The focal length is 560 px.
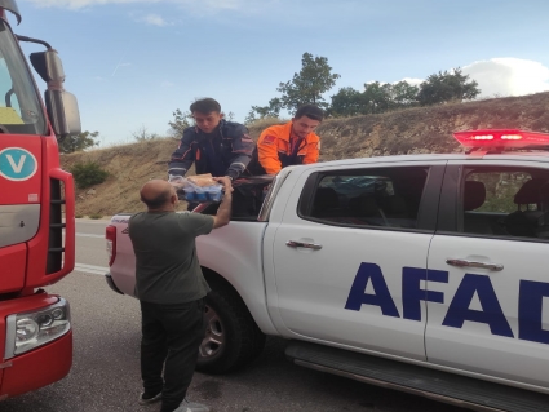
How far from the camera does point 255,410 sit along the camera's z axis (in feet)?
11.8

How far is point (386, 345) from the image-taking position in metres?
3.26

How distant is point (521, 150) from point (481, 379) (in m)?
1.40

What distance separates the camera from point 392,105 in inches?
1379

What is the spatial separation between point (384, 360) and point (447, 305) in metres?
0.60

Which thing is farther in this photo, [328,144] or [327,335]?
[328,144]

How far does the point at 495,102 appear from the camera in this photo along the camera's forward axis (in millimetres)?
19289

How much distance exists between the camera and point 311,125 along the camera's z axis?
5.46 m

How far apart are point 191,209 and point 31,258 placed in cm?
171

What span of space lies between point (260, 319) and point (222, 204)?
2.76 ft

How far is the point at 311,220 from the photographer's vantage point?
3.73m

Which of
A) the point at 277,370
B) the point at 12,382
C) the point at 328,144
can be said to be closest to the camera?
the point at 12,382

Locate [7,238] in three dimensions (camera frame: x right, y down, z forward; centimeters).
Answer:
(-148, 18, 305)

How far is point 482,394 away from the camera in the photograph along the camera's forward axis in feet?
9.68

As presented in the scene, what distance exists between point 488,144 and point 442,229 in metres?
0.61

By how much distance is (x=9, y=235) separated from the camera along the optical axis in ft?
10.0

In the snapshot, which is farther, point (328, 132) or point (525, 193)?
point (328, 132)

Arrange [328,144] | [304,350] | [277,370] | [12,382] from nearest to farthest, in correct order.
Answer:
[12,382]
[304,350]
[277,370]
[328,144]

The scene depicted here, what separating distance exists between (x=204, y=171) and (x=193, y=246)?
1.98m

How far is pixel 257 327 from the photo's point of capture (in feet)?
13.4

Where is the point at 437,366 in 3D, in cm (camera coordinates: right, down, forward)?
(90, 88, 313)

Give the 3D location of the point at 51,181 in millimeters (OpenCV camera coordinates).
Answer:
(-1324, -145, 3268)
